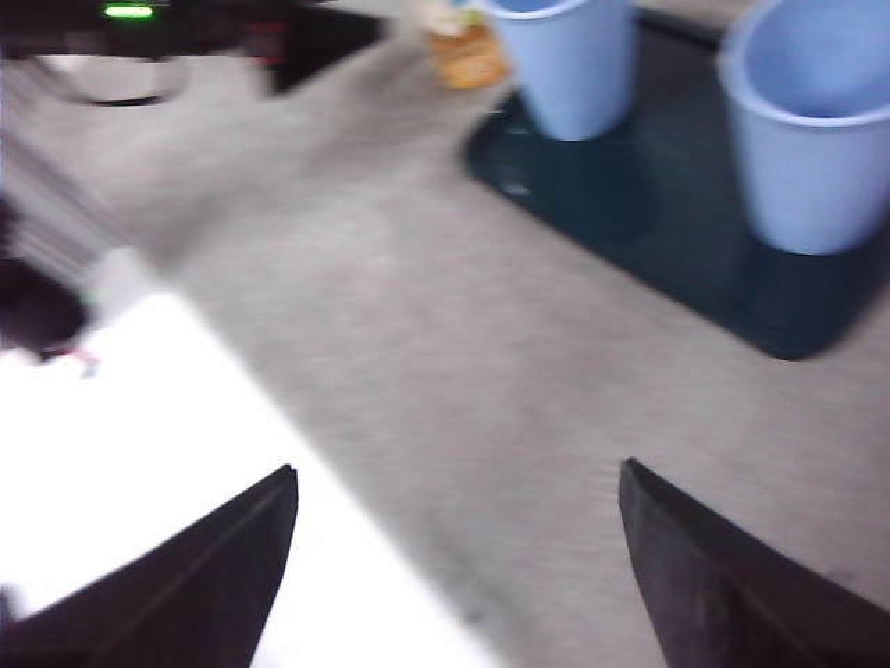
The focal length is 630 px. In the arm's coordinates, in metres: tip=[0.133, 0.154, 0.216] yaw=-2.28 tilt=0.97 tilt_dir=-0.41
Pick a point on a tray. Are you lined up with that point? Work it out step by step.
Tray: at (654, 208)
Going straight down, the gripper lands at: (628, 612)
Error right in the picture ≈ 0.045 m
Error up in the picture ≈ 0.213 m
Picture right, in the arm's axes = (cos(yaw), sin(yaw)) = (cos(-2.28), sin(-2.28)) = (-0.651, -0.759)
Picture up, in the arm's axes = (-sin(yaw), cos(yaw)) = (0.759, -0.651)
Move = error right × picture right + error up × picture up = 0.045 × (-0.651, -0.759) + 0.213 × (0.759, -0.651) = (0.132, -0.173) m
Goal = tip + move = (0.133, 0.154) + (0.132, -0.173) = (0.265, -0.019) m
Length of the move = √(0.132² + (-0.173)²) = 0.218 m
Lined up (within 0.02 m)? 0.218 ≥ 0.02, so no
